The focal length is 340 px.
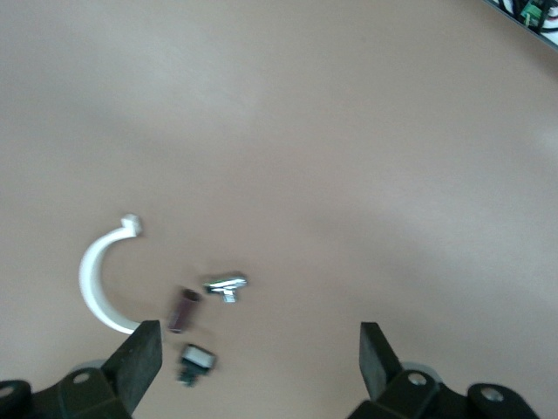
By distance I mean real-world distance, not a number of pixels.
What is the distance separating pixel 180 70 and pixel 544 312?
639 mm

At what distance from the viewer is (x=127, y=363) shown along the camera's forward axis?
0.117 m

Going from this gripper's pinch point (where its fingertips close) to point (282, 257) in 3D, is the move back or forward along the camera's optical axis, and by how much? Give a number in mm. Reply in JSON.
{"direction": "forward", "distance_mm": 338}

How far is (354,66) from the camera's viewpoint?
0.449 m

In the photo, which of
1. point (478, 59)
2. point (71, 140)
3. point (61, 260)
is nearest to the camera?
point (478, 59)

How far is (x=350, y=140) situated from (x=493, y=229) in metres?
0.246

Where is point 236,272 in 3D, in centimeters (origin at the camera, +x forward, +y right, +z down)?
(50.8, -6.8, 8.9)

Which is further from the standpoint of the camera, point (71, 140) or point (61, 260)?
point (61, 260)

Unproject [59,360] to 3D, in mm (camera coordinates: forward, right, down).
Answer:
(544, -361, 240)

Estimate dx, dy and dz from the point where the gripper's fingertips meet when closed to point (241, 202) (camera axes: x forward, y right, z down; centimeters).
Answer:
(32.4, -4.7, -7.8)

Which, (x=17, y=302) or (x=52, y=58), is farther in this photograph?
(x=17, y=302)

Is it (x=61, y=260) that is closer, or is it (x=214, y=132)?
(x=214, y=132)

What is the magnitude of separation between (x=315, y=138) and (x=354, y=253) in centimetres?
17.6

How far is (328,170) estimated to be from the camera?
47.7 centimetres

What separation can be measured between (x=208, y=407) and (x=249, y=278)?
23.6 cm

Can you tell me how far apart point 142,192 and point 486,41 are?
0.511 meters

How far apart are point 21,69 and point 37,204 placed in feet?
0.619

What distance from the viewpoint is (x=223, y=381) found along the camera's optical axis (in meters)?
0.543

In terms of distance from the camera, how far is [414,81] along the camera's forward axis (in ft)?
1.477

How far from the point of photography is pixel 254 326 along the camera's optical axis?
0.523m

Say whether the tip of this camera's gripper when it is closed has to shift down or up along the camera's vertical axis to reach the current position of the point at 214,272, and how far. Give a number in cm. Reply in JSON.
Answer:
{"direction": "down", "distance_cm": 2.7}

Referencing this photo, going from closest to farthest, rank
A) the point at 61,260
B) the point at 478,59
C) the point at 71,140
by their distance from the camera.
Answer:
the point at 478,59, the point at 71,140, the point at 61,260

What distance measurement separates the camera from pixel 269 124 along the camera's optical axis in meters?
0.467

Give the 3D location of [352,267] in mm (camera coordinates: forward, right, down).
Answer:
(502, 105, 80)

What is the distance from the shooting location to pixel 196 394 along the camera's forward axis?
0.548 m

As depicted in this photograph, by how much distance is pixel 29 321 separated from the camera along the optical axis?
532 mm

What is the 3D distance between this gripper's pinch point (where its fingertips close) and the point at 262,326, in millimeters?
376
